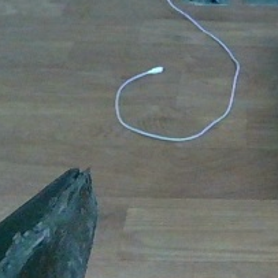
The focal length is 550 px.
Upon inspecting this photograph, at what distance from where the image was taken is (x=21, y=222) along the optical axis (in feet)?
0.287

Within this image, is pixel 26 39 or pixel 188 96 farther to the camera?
pixel 26 39

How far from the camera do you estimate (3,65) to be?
1202 mm

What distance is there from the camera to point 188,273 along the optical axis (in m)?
0.746

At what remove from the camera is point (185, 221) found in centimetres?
82.0

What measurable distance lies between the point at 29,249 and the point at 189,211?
2.490ft

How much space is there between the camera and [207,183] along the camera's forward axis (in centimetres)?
87.3

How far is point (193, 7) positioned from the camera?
1342 millimetres

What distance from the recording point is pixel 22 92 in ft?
3.672

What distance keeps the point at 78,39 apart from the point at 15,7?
24.8 centimetres

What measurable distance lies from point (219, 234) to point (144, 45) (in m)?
0.559

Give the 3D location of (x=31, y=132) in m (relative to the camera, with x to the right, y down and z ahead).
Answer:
(-0.184, -0.015, 1.023)

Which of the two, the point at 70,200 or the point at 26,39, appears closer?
the point at 70,200

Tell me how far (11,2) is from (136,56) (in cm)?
44.2

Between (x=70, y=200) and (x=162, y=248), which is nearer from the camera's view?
(x=70, y=200)

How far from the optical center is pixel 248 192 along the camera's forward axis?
0.845m

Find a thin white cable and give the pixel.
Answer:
(183, 139)

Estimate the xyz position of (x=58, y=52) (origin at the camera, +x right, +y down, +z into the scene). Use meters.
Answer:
(-0.169, -0.187, 1.223)
